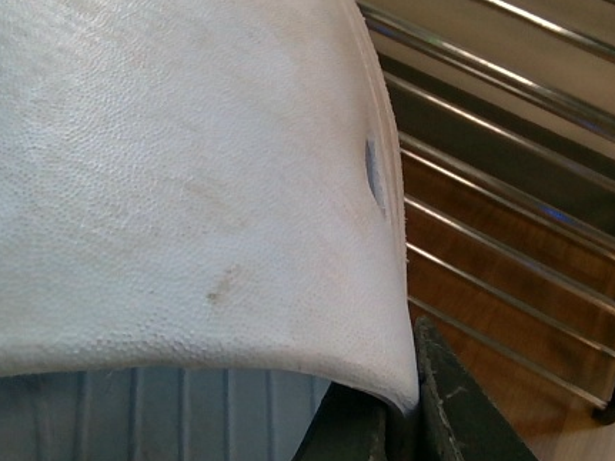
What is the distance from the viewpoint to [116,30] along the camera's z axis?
2.88 inches

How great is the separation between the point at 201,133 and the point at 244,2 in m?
0.025

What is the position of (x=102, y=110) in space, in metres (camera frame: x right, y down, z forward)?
(-0.024, -0.014, 0.069)

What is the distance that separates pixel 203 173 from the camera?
0.068 m

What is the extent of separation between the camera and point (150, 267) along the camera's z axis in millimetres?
62

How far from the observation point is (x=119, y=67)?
0.234ft

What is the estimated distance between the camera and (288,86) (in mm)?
81

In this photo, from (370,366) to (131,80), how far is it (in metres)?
0.047

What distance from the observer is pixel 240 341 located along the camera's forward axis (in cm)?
6.3

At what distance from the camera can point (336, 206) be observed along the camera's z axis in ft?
0.254

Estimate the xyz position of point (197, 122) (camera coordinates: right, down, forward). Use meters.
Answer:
(-0.014, -0.014, 0.071)

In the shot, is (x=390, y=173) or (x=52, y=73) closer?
(x=52, y=73)

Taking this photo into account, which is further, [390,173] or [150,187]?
[390,173]

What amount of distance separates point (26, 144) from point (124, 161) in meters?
0.011

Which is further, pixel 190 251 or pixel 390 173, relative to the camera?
pixel 390 173

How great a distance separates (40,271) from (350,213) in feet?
0.127

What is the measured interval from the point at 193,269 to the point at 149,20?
0.034 metres

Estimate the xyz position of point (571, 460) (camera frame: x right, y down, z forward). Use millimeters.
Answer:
(268, 234, 563)

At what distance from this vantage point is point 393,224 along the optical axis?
0.091 meters

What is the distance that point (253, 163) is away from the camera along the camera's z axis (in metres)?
0.072
